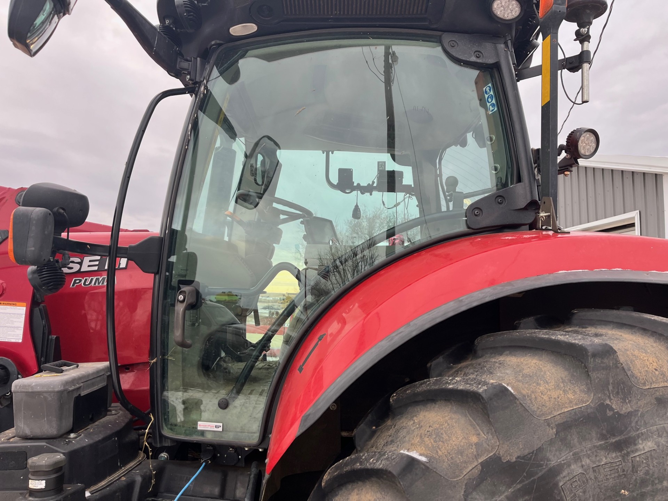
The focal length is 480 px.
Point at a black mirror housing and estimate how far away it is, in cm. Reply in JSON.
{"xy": [258, 172], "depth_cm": 227.9}
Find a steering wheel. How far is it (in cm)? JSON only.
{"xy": [279, 201], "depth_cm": 221.0}
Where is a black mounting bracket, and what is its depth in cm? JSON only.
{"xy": [563, 65], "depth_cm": 217.5}
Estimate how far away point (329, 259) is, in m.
2.111
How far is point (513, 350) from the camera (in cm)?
161.9
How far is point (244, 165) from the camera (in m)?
2.323
